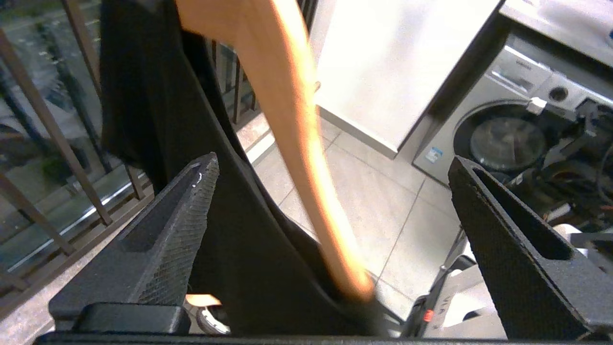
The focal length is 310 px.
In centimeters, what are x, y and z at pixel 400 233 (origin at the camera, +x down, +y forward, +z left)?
(31.7, 169.4, -49.0)

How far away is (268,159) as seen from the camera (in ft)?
5.67

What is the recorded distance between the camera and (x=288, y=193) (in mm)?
1625

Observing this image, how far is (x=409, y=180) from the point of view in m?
1.91

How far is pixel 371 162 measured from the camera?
1909 millimetres

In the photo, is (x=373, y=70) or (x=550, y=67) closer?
(x=550, y=67)

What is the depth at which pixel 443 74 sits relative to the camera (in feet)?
4.64

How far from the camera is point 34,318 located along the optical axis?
2.825ft

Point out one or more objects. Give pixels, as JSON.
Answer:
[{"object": "washing machine", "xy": [507, 139]}, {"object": "hanger", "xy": [287, 124]}]

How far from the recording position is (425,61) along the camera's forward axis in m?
1.41

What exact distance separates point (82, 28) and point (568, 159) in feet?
2.95

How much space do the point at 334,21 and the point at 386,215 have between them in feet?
3.37

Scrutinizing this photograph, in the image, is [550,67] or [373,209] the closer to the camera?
[550,67]

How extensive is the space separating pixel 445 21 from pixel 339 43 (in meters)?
0.49

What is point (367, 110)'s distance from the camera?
69.07 inches

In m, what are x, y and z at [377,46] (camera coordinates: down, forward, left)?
(-0.601, 1.473, -0.317)

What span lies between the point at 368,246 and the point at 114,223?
1122mm
